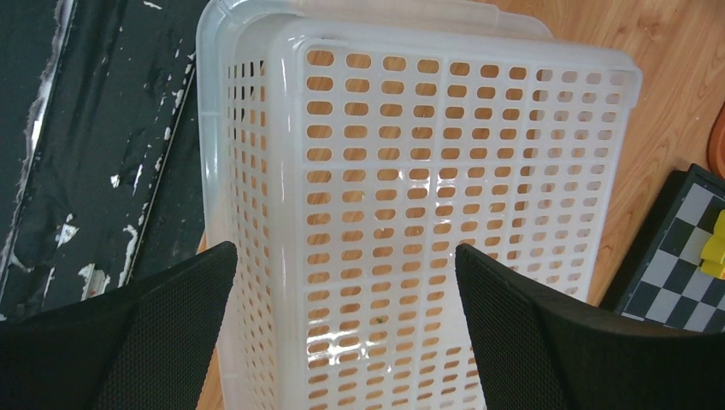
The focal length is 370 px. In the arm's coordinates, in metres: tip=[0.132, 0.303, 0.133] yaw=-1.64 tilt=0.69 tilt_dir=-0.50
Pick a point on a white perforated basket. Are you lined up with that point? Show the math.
White perforated basket: pixel (414, 127)
Spot straight below the gripper: (332, 236)
Gap right in the image ~ 0.038 m
Gap up in the image ~ 0.048 m
Image right, in the arm's axes = (cos(yaw), sin(yaw)) = (cos(-1.64), sin(-1.64)) = (-0.069, -0.998)
Image up, in the arm's axes = (-sin(yaw), cos(yaw)) = (0.998, -0.069)
Move = gap right * image right + gap up * image up = 0.038 * (-0.069, -0.998) + 0.048 * (0.998, -0.069) = (0.045, -0.041) m
Goal = tip + move = (0.132, 0.303) + (0.045, -0.041) = (0.177, 0.262) m
Distance to move = sqrt(0.045**2 + (-0.041)**2) = 0.061 m
Lined up (within 0.02 m)? 0.061 >= 0.02, so no
